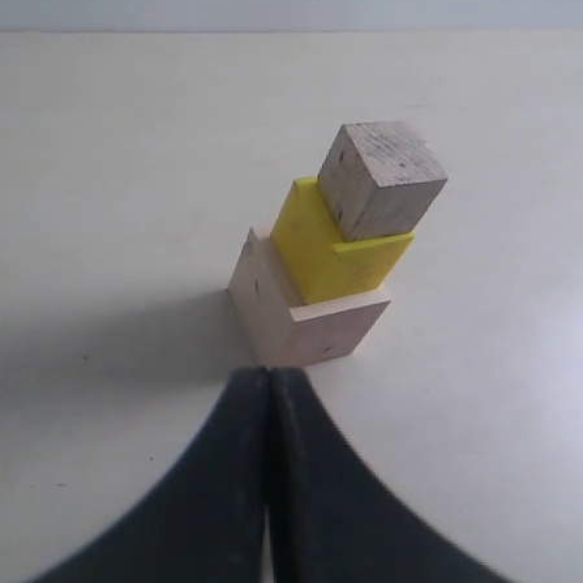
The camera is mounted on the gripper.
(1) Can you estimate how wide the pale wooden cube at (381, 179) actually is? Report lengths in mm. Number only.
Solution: 73
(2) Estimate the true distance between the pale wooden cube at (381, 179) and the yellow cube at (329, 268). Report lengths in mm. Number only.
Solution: 71
